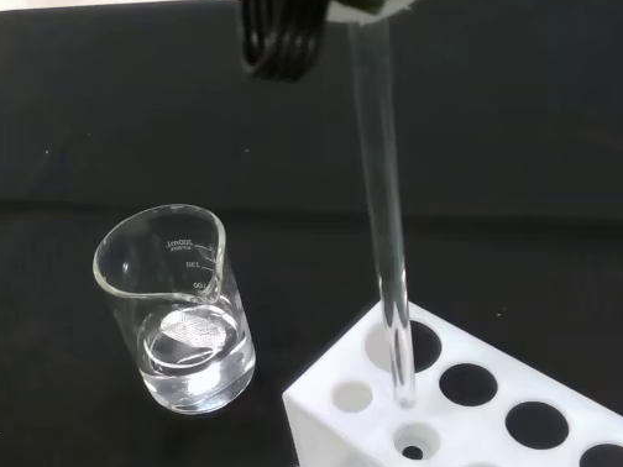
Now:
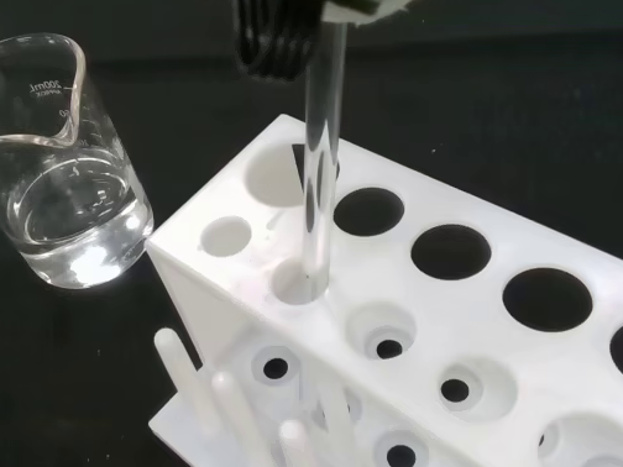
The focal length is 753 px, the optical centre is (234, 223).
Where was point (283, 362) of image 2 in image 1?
out of view
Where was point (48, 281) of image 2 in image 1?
[164, 404]
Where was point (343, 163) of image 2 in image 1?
[442, 341]
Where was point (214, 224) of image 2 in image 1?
[341, 383]
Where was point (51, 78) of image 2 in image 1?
[186, 237]
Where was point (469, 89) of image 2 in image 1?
[526, 263]
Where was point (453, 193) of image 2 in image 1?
[534, 376]
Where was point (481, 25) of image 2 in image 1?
[535, 206]
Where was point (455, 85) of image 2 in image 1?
[514, 259]
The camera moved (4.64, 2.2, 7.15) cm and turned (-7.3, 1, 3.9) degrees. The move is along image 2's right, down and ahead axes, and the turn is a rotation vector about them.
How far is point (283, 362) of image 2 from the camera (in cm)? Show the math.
Match in image 1: out of view, so can't triangulate
Depth by eye: about 29.9 cm
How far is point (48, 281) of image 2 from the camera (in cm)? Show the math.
Match in image 1: (164, 404)
Lens distortion: small
With the camera's turn undone = (164, 404) rotated by (7.3, -1, -3.9) degrees = (161, 310)
Parallax in x = 161 - 48 = 113 px
Pixels from centre = 161 - 234 = -73 px
Depth = (focal length * move right - pixels from centre * move ahead) / parallax = (753 * 4.64 - (-73) * 7.15) / 113 = (3493.92 - (-521.95)) / 113 = 4015.87 / 113 = 35.5 cm
